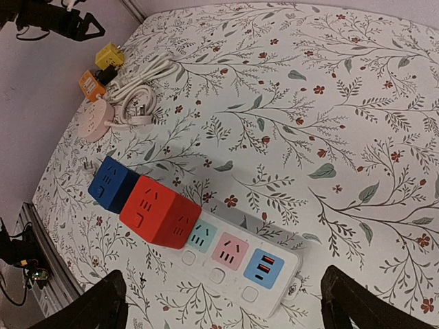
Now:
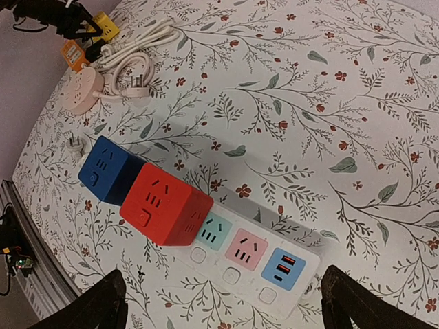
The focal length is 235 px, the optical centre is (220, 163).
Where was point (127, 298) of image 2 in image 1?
[130, 303]
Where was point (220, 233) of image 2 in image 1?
[207, 237]
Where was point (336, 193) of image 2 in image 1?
[316, 197]
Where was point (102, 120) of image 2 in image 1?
[113, 146]
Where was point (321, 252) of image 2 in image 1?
[303, 253]
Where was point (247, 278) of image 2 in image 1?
[231, 277]
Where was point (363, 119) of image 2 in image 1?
[341, 126]
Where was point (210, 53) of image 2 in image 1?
[203, 82]
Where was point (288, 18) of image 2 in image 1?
[271, 43]
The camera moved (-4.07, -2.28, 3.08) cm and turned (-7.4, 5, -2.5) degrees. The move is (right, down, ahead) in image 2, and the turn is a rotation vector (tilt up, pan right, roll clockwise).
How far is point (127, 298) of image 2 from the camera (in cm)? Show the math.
Match in image 1: (130, 303)
Lens distortion: too large to triangulate
Depth by eye ≈ 27.4 cm
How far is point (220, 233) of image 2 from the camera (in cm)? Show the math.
Match in image 1: (207, 237)
Lens distortion: small
Without the rotation = (207, 237) rotated by (7.4, -5, 2.5) degrees = (184, 204)
Disparity in x = 184 - 220 = -36 px
Pixels from centre = 184 - 220 = -36 px
Depth = (focal length * move right - pixels from centre * move ahead) / disparity = (235 * (-4.07) - (-36) * 3.08) / (-36) = (-956.45 - (-110.88)) / (-36) = -845.57 / (-36) = 23.5 cm
